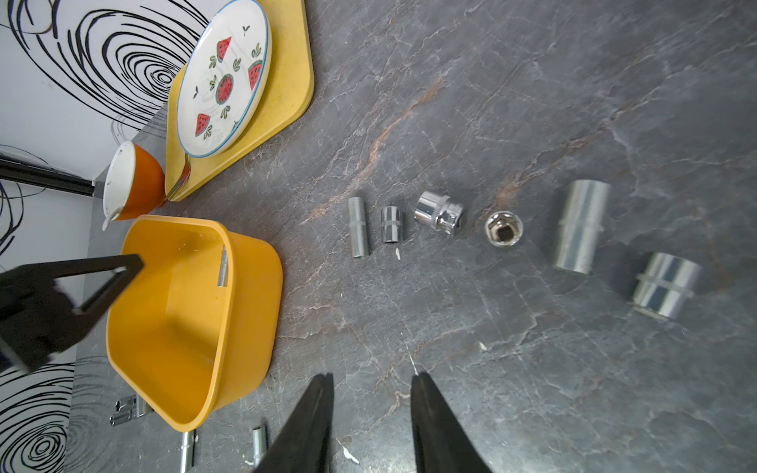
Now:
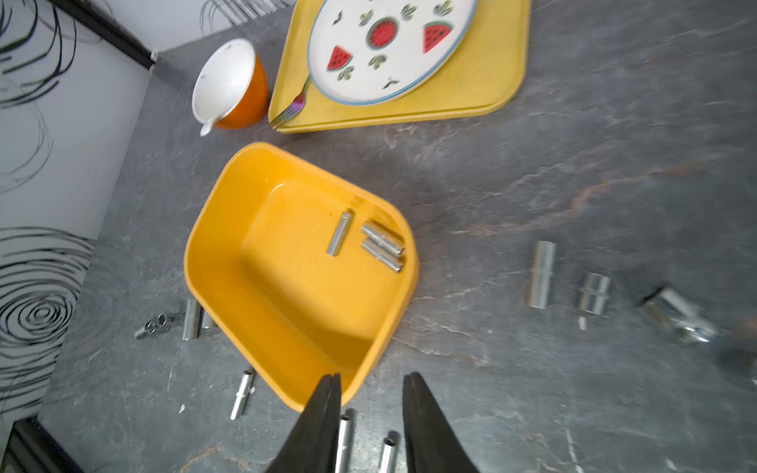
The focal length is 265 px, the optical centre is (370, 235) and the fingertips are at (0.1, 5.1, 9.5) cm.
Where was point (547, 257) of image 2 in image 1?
[355, 210]
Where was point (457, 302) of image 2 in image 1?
[315, 281]
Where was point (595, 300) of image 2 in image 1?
[391, 229]
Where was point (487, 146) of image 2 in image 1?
[309, 141]
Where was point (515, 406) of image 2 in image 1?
[370, 353]
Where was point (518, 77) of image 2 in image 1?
[311, 77]
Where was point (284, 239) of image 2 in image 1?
[194, 290]
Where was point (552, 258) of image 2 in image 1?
[359, 209]
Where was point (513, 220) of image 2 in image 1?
[337, 192]
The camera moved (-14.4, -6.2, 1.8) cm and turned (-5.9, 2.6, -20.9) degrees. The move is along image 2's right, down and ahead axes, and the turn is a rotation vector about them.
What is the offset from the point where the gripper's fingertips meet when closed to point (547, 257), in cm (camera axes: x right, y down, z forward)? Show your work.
Match in image 1: (355, 210)
Lens distortion: small
Without the rotation = (355, 210) rotated by (5.9, -2.6, 20.9) degrees = (358, 177)
Disparity in x = 358 − 547 = -189 px
Pixels from centre = 358 − 370 = -12 px
Depth = (focal length × move right − pixels from centre × move ahead) / disparity = (265 × (-14.4) − (-12) × 1.8) / (-189) = (-3816 − (-21.6)) / (-189) = -3794.4 / (-189) = 20.1 cm
Right of the camera ≈ 13.4 cm
Down from the camera ≈ 1.5 cm
Offset = (right, down, depth) − fingertips = (13.4, 1.5, 20.1) − (0.1, 5.1, 9.5) = (13.3, -3.6, 10.6) cm
Between the fingers? no
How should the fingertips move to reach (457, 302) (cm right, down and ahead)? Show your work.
Match in image 1: (315, 281)
Lens distortion: small
Without the rotation = (315, 281) rotated by (5.9, -2.6, 20.9) degrees = (295, 229)
Disparity in x = 295 − 457 = -162 px
Pixels from centre = 295 − 370 = -75 px
Depth = (focal length × move right − pixels from centre × move ahead) / disparity = (265 × (-14.4) − (-75) × 1.8) / (-162) = (-3816 − (-135)) / (-162) = -3681 / (-162) = 22.7 cm
Right of the camera ≈ 7.5 cm
Down from the camera ≈ 5.3 cm
Offset = (right, down, depth) − fingertips = (7.5, 5.3, 22.7) − (0.1, 5.1, 9.5) = (7.4, 0.2, 13.2) cm
Between the fingers? no
